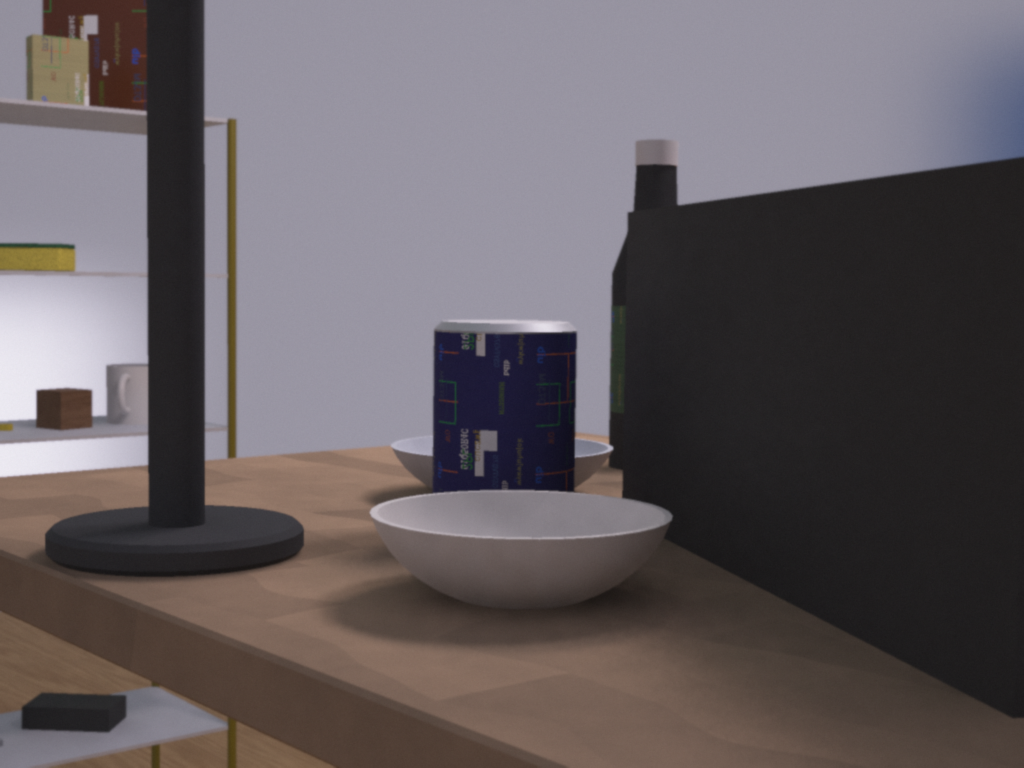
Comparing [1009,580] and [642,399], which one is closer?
[1009,580]

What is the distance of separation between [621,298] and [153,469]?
42.4 cm

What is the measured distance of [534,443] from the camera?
27.97 inches

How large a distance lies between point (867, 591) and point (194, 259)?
1.107ft

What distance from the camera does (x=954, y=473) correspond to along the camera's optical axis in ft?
1.530

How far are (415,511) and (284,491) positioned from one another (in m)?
0.268

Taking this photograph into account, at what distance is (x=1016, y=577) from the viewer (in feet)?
1.420

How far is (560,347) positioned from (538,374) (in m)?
0.019

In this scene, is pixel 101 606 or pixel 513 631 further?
pixel 101 606

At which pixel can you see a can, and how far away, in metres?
(504, 406), 0.706 metres

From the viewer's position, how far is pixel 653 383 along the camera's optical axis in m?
0.750

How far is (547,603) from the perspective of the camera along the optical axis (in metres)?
0.564

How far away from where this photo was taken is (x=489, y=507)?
2.141ft

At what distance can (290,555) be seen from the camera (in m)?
0.662

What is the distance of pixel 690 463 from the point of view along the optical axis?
698 millimetres

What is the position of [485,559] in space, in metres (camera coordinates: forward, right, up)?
(0.540, -0.010, -0.066)

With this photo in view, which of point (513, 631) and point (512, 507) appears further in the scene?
point (512, 507)

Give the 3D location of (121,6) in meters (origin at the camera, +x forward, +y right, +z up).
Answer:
(1.912, -0.523, 0.505)
